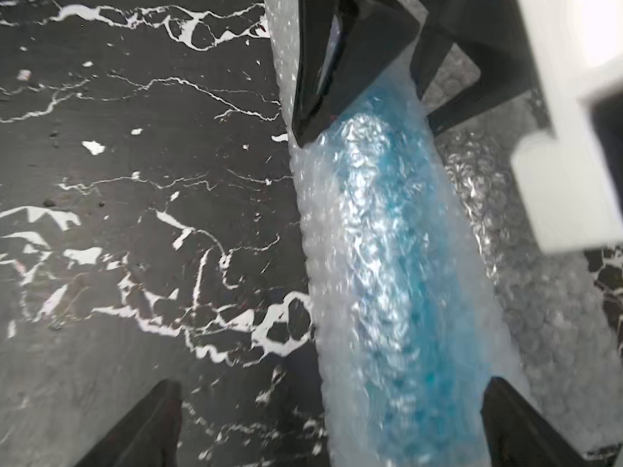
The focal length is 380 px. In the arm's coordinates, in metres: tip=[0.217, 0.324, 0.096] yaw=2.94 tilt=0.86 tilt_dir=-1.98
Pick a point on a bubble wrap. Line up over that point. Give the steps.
Bubble wrap: at (413, 343)
Going straight down, the gripper lands at: (291, 374)
Gap right in the image ~ 0.038 m
Gap up in the image ~ 0.012 m
Image right, in the arm's axes = (cos(yaw), sin(yaw)) = (cos(2.94), sin(2.94)) = (-0.980, 0.200)
Image up, in the arm's axes = (-sin(yaw), cos(yaw)) = (-0.200, -0.980)
Move = gap right * image right + gap up * image up = 0.038 * (-0.980, 0.200) + 0.012 * (-0.200, -0.980) = (-0.040, -0.004) m
New position = tip + move = (0.217, 0.324) + (-0.040, -0.004) = (0.177, 0.320) m
Length of the move = sqrt((-0.040)**2 + (-0.004)**2) = 0.040 m
Lined up already (within 0.02 m)? 0.040 >= 0.02, so no
